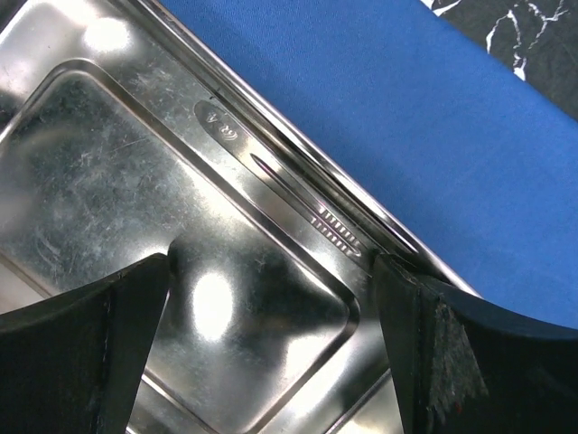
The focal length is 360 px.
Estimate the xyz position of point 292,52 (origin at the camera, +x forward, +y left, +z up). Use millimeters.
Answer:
(148, -1, 70)

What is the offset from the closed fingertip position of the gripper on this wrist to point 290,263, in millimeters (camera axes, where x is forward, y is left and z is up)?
(4, -8, -2)

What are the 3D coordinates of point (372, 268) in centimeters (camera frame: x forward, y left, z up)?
(15.2, -3.5, -2.1)

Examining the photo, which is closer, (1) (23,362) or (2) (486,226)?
(1) (23,362)

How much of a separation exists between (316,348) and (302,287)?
0.028 m

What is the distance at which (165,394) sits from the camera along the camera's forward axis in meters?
0.160

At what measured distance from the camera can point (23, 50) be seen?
0.477 feet

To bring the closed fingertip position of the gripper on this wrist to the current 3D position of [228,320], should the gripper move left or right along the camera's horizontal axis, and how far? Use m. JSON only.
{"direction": "left", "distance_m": 0.019}

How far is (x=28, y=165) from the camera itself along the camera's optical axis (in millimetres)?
150

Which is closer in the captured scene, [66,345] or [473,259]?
[66,345]

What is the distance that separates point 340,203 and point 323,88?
0.161ft

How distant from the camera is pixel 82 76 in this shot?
14.6 centimetres

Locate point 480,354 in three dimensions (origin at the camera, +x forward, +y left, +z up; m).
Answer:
(0.070, -0.038, -0.027)

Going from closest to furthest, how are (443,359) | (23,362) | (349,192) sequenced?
(23,362) < (443,359) < (349,192)

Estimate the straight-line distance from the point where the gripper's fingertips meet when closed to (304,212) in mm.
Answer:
25

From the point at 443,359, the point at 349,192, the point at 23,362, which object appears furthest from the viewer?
the point at 349,192

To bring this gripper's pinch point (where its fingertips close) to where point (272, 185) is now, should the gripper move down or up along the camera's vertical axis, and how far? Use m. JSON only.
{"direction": "up", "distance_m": 0.031}

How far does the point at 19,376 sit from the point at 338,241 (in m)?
0.114

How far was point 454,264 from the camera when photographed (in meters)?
0.156

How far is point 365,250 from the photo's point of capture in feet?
0.497

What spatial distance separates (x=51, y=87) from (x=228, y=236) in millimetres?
97

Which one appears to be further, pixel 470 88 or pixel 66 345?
pixel 470 88

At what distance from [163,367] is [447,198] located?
0.146 m

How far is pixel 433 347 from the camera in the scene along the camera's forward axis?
9.0 centimetres

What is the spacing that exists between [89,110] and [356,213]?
11.9cm

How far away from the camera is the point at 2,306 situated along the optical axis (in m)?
0.157

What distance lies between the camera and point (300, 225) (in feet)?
0.496
